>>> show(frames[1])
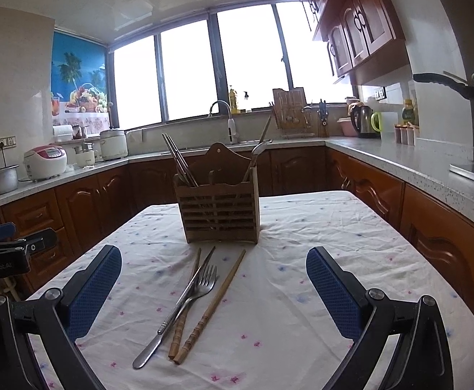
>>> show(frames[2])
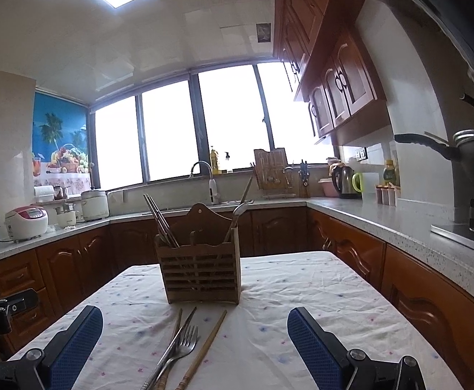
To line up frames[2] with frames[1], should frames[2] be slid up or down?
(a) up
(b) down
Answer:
a
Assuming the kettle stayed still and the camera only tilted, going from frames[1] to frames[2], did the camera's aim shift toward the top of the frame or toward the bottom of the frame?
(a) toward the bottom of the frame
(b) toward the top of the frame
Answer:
b
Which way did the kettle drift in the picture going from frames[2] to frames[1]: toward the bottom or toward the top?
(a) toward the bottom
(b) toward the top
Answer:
b
